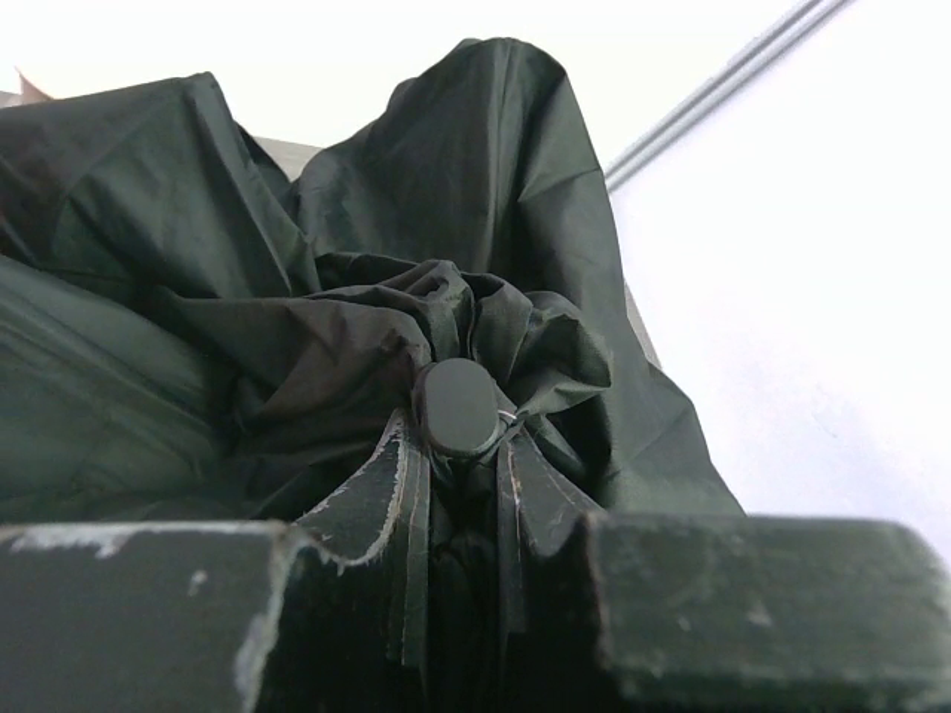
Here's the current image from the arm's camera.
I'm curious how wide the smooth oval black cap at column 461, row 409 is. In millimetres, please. Something like 16 millimetres.
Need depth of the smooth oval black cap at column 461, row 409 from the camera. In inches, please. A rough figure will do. Roughly 5 inches from the viewpoint.
